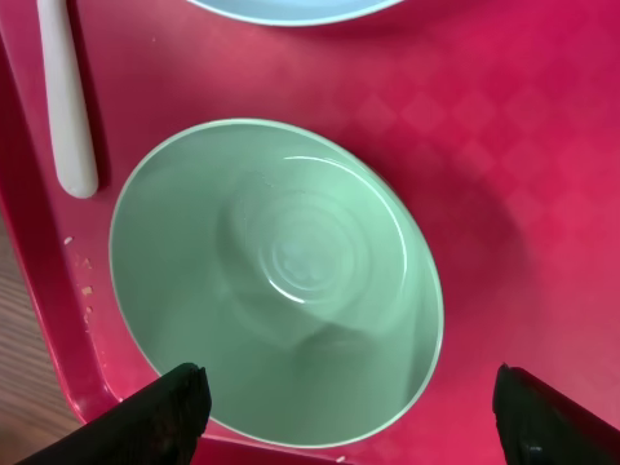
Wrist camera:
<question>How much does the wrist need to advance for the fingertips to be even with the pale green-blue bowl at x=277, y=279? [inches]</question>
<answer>about 3.6 inches</answer>
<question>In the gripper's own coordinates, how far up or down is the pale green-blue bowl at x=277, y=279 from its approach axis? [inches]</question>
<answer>1.1 inches down</answer>
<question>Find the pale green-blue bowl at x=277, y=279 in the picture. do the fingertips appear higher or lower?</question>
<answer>lower</answer>
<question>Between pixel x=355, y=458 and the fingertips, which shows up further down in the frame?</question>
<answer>pixel x=355, y=458</answer>
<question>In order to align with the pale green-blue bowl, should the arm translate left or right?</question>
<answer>left</answer>
